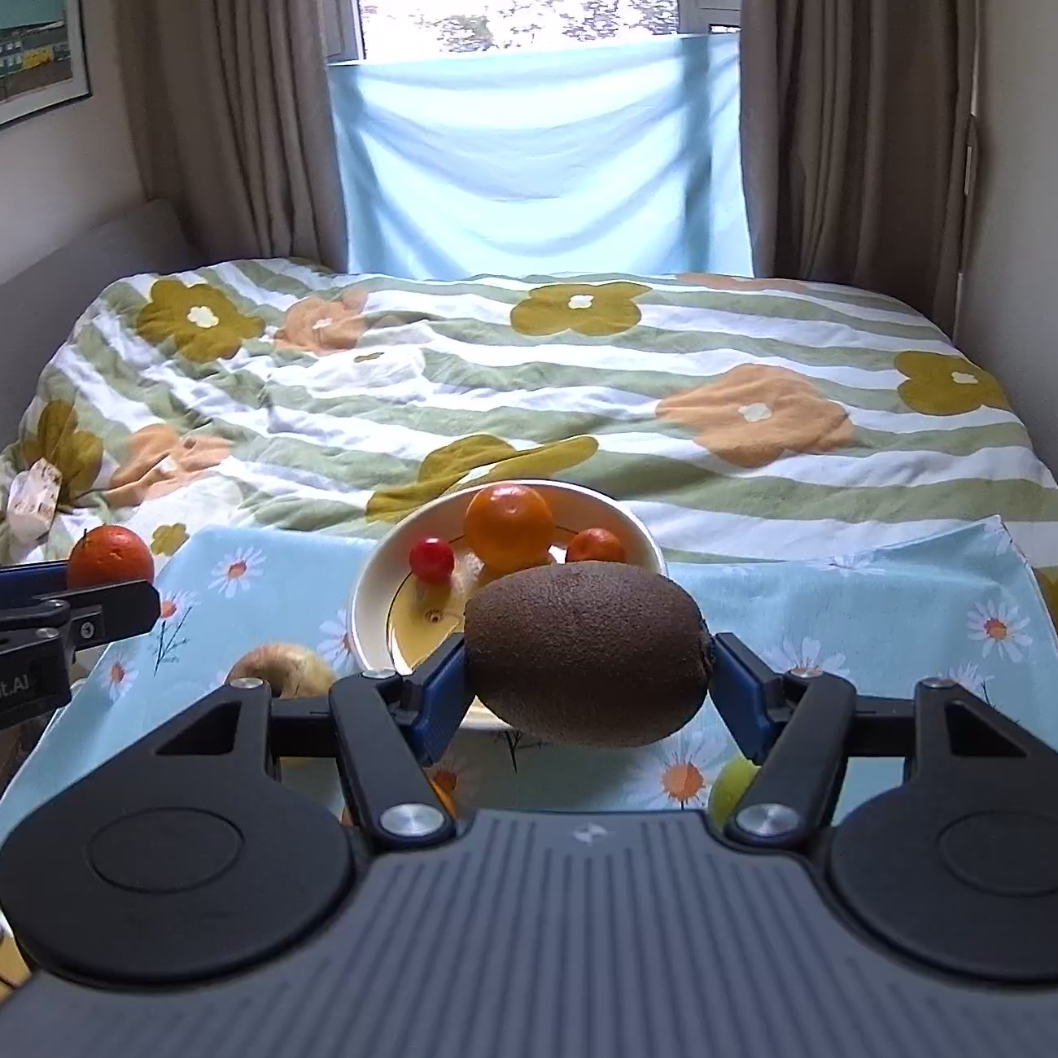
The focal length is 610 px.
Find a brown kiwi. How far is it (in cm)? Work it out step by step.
Location: (588, 655)
Edges: (465, 654), (711, 654)
Apparent size = 711 − 465 = 246 px
True size ≈ 5.2 cm
Depth = focal length × true size / apparent size = 610 × 5.2 / 246 = 12.9 cm
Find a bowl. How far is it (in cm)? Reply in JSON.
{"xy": [373, 589], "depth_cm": 38.0}
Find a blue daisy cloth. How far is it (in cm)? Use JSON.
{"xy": [863, 603], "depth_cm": 37.6}
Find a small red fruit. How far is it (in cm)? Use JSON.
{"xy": [432, 558], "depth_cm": 39.3}
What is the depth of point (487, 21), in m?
1.184
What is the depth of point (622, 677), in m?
0.117
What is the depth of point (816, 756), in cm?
7.0
